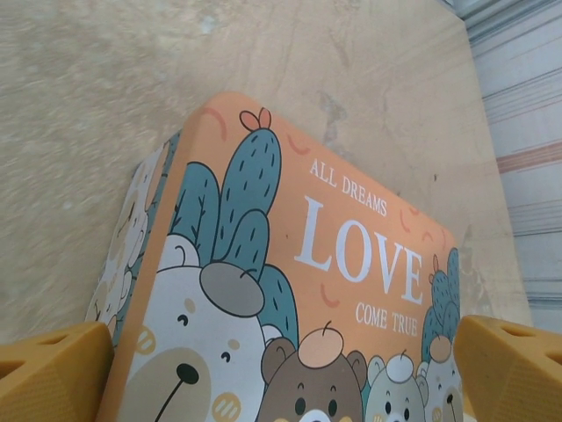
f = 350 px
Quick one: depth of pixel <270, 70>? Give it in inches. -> Roughly 9.1 in.
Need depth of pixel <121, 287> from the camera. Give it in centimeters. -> Roughly 10.2 cm.
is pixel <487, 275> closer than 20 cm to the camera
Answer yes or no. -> No.
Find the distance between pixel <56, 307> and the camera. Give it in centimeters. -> Roughly 13.2 cm.
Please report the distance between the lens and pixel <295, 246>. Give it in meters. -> Roughly 0.110 m.
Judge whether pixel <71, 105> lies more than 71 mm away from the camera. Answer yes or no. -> Yes.
